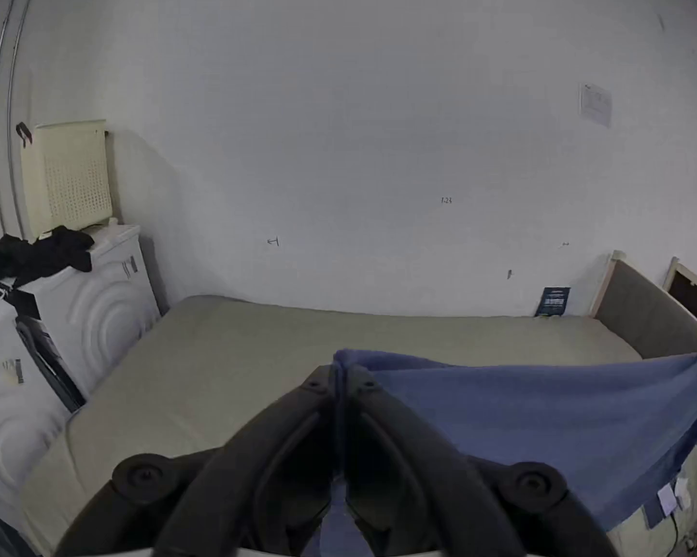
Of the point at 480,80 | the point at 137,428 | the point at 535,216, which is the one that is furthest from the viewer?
the point at 535,216

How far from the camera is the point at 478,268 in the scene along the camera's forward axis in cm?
101.7

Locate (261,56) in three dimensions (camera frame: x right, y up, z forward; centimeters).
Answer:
(-30.1, 76.0, 70.1)

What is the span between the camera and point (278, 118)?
81.0 cm

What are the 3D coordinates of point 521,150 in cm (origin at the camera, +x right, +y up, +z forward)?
(63.7, 45.2, 79.4)

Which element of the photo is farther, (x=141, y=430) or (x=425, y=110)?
(x=425, y=110)

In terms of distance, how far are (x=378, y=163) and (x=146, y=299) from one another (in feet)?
3.639

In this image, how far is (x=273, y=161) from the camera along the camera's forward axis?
0.882 meters

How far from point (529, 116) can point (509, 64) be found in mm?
202

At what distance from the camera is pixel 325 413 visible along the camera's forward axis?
0.087 m

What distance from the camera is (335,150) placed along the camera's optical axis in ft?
2.798

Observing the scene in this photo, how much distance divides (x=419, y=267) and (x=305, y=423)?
997 mm

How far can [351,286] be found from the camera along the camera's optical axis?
1084 millimetres

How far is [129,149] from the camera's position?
2.830 feet

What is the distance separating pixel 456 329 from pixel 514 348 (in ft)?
0.776

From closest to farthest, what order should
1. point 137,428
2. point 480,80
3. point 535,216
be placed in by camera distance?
point 137,428 < point 480,80 < point 535,216

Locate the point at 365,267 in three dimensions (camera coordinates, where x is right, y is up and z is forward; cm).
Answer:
(6.6, 4.3, 104.2)

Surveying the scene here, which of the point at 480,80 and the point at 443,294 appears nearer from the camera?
the point at 480,80

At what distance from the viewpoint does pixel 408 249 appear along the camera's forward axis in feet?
3.280

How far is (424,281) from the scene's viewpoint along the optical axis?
105.5cm

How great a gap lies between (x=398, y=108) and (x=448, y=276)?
0.652 meters

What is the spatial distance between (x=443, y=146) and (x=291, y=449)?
0.962 m
